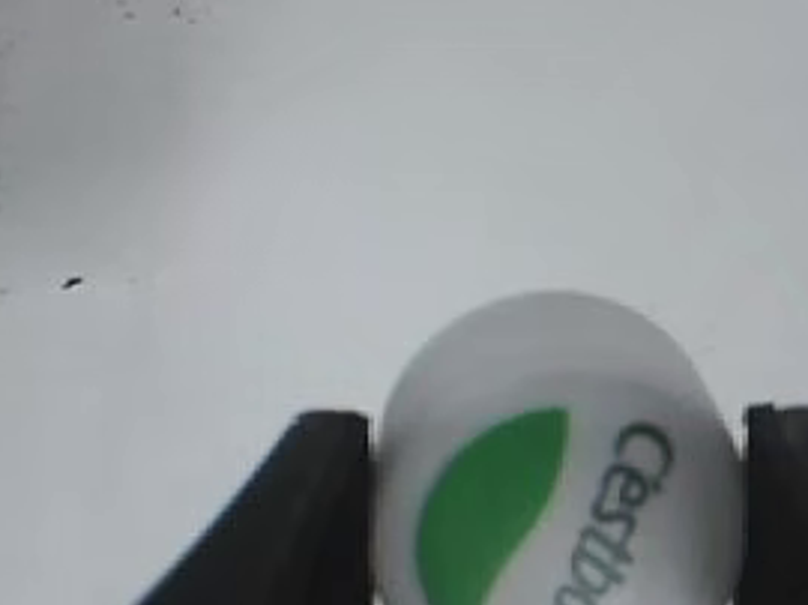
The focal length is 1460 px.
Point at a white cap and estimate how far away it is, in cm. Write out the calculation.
Pixel: (558, 498)
Edge pixels: (375, 500), (743, 500)
Size in pixels = 743 - 375 = 368 px
Physical size ≈ 2.8 cm
Distance from the camera = focal length × physical size / size in pixels = 1460 × 2.8 / 368 = 11.1 cm
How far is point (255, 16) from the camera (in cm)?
29.0
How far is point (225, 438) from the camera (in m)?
0.304
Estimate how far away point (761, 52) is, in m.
0.290
